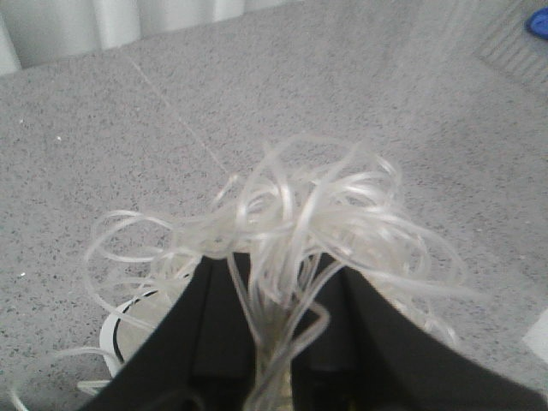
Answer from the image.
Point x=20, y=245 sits 27.5 cm from the camera.
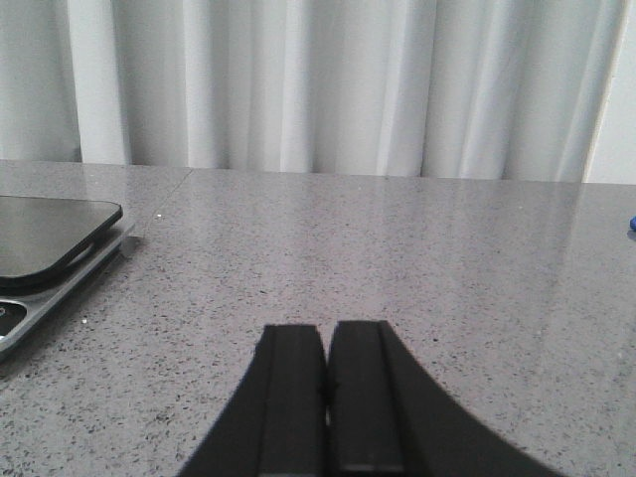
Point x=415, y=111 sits 69.1 cm from the camera.
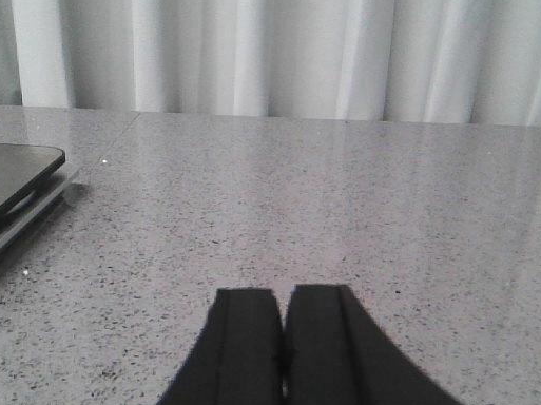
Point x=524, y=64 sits 70.4 cm from the camera.
